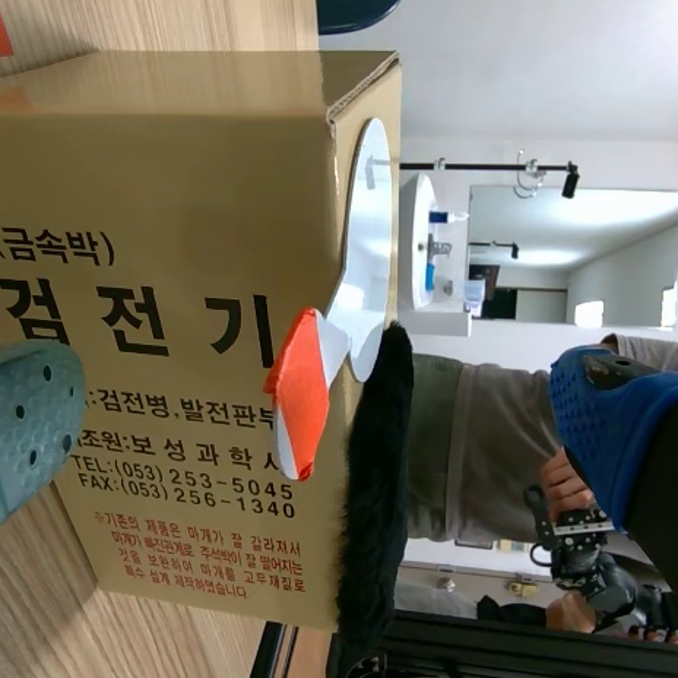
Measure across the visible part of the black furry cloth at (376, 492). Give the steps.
Real size ≈ 10.5 cm
Edge pixels: (366, 650), (388, 329)
Size in the image = √((388 - 366)² + (650 - 329)²) = 322 px
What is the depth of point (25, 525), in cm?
17.7
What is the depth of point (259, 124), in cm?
11.0
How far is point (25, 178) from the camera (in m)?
0.125
